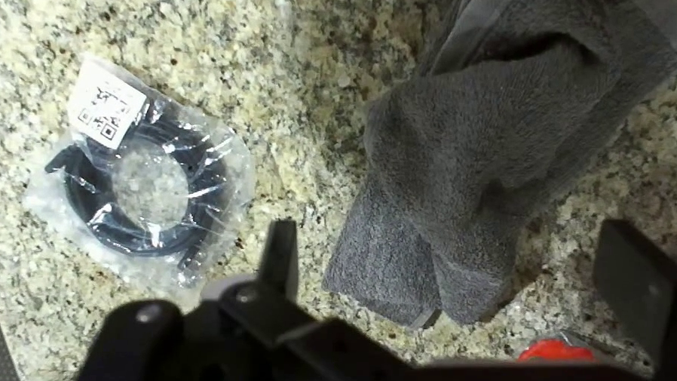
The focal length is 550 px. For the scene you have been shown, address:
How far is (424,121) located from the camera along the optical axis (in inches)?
13.31

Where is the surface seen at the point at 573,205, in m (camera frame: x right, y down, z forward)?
(0.177, 0.011, 0.414)

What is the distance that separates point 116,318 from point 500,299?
15.61 inches

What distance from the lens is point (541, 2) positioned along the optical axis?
29.7cm

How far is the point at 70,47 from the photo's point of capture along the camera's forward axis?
438 millimetres

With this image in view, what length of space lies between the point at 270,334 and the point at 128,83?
0.353 meters

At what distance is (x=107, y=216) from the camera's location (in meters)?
0.464

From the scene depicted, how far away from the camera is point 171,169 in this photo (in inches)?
17.22

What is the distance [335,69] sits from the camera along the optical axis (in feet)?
1.339

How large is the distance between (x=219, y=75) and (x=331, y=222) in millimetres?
146

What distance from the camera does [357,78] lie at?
0.407 meters

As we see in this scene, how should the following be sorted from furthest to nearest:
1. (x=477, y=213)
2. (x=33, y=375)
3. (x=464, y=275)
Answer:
(x=33, y=375)
(x=464, y=275)
(x=477, y=213)

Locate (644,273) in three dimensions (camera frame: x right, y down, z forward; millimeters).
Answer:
(75, 20, 134)

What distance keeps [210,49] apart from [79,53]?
109 millimetres

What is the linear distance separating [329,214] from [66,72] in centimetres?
23.9

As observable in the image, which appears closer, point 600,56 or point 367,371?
point 367,371

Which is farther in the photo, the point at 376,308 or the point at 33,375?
the point at 33,375

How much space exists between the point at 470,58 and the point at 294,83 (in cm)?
13.7

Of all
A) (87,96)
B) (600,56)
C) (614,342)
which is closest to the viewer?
(600,56)

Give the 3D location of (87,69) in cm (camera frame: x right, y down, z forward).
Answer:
(-18.4, -8.9, 40.8)

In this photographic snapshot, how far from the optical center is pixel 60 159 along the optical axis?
0.442 metres

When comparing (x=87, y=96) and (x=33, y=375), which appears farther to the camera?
(x=33, y=375)

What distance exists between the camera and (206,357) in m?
0.111
